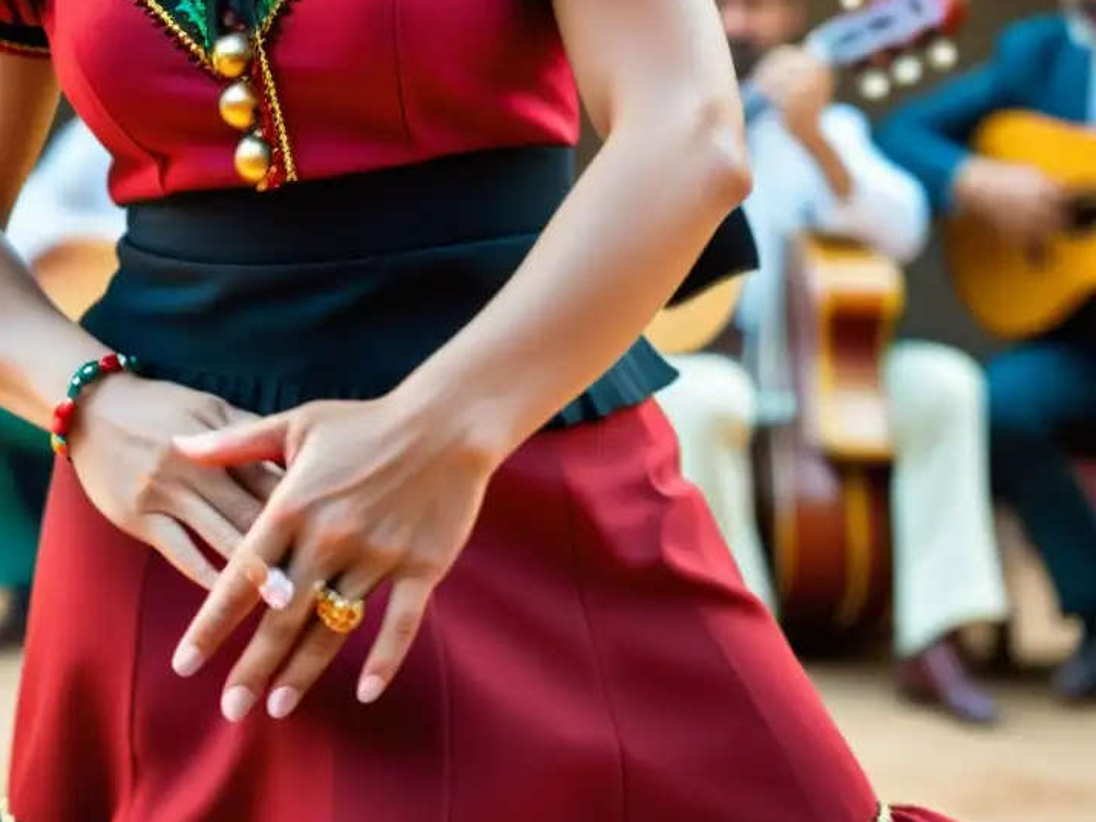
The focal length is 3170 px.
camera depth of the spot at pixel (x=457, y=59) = 7 feet
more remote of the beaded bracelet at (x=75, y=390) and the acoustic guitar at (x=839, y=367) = The acoustic guitar
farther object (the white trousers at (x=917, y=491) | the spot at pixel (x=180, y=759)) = The white trousers at (x=917, y=491)
